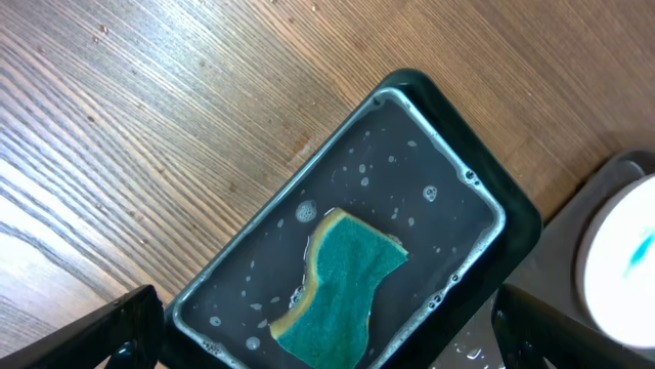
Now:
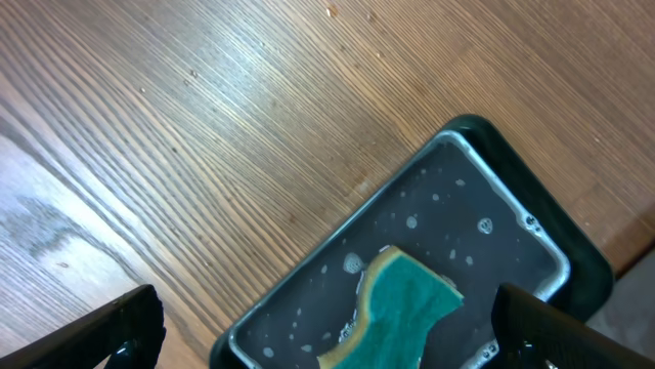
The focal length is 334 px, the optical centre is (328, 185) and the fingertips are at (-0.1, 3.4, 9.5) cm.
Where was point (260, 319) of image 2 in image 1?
[206, 291]
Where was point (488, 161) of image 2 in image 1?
[429, 118]
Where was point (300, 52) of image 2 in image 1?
[227, 5]
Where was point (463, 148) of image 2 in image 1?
[403, 105]
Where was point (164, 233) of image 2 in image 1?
[89, 212]
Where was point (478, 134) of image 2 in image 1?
[418, 91]
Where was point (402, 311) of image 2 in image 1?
[349, 272]
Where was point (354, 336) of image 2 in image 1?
[304, 300]
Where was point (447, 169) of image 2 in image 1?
[390, 127]
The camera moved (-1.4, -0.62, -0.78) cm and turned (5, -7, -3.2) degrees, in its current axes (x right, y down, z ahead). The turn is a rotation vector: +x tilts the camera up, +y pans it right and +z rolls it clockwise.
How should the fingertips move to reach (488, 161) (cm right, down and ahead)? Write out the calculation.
Same point in image 1: (429, 118)
Lens distortion: small, but the parallax is too slight for a reliable depth
Depth ≈ 27.4 cm
Right of the camera ≈ 13.3 cm
Down from the camera ≈ -2.0 cm
From the fingertips = (right, down, depth) - fingertips = (13.3, -2.0, 27.4) - (-0.1, 3.4, 9.5) = (13.4, -5.4, 17.9) cm
Between the fingers? no
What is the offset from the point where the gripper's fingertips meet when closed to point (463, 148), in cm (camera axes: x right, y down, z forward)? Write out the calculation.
Same point in image 1: (403, 105)
Lens distortion: small
Corrected for the turn = (403, 105) rotated by (-5, 7, 3.2) degrees = (449, 138)
Parallax in x = 449 - 463 = -14 px
Pixels from centre = 449 - 328 = 121 px
Depth = (focal length * move right - pixels from centre * move ahead) / parallax = (334 * (-1.4) - 121 * (-0.78)) / (-14) = (-467.6 - (-94.38)) / (-14) = -373.22 / (-14) = 26.7 cm
Right of the camera = (x - centre x) * depth / focal length = (463 - 328) * 26.7 / 334 = 10.8 cm
Down from the camera = (y - centre y) * depth / focal length = (148 - 185) * 26.7 / 334 = -3.0 cm
From the fingertips = (right, down, depth) - fingertips = (10.8, -3.0, 26.7) - (-0.1, 3.4, 9.5) = (10.9, -6.4, 17.2) cm
Between the fingers? no
